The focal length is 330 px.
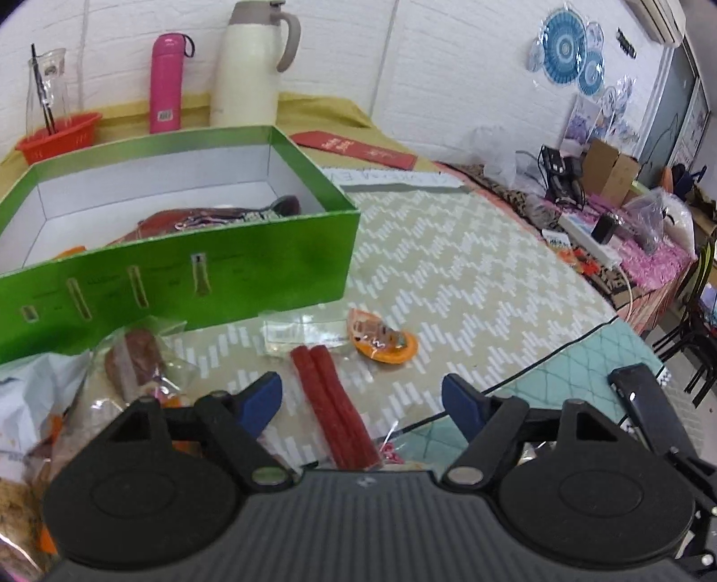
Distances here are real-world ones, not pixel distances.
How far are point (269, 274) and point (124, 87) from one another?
61.4cm

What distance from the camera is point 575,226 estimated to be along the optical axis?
668 mm

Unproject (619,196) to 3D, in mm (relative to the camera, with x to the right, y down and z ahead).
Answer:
(1100, -446, 1113)

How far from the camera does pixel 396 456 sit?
15.1 cm

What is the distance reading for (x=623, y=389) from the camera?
20.5cm

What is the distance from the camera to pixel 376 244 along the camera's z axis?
291 millimetres

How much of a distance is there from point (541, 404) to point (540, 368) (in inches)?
1.32

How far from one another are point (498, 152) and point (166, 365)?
0.92 metres

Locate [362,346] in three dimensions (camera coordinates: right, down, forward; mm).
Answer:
(-4, 28, 190)

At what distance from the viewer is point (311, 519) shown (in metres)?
0.05

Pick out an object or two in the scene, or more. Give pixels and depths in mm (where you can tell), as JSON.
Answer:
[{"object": "orange sweet packet", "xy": [381, 338], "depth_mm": 194}, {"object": "cream jug", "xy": [250, 67], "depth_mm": 435}, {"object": "red basket", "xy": [58, 139]}, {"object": "dark meat snack packet", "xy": [135, 362], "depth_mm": 123}, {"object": "pink bottle", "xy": [167, 83], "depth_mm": 409}, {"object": "green box", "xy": [189, 267], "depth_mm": 152}]

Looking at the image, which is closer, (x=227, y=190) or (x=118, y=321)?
(x=118, y=321)

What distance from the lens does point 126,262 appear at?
0.13m

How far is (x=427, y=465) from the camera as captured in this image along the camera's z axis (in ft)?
0.49

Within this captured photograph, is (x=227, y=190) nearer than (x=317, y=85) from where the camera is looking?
Yes

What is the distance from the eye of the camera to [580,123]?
1.03 meters

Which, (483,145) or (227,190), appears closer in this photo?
(227,190)

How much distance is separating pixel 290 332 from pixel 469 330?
0.408 ft
